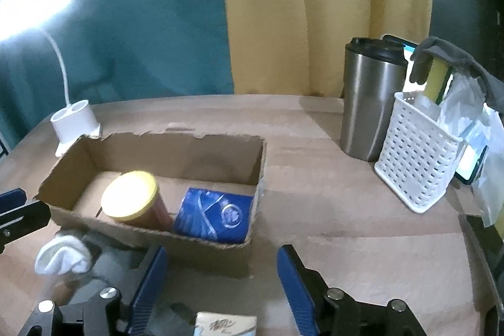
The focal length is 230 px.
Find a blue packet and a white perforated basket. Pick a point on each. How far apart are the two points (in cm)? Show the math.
Blue packet: pixel (210, 215), depth ≈ 22.3 cm
White perforated basket: pixel (407, 150), depth ≈ 19.7 cm
Gap in the image plane ≈ 23.4 cm
Depth gap = 22.3 - 19.7 = 2.6 cm
Total distance = √(gap in the image plane² + depth gap²) = √(23.4² + 2.6²) = 23.5 cm
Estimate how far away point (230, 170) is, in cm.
26.0
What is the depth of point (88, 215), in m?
0.266
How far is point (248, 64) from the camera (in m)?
0.410
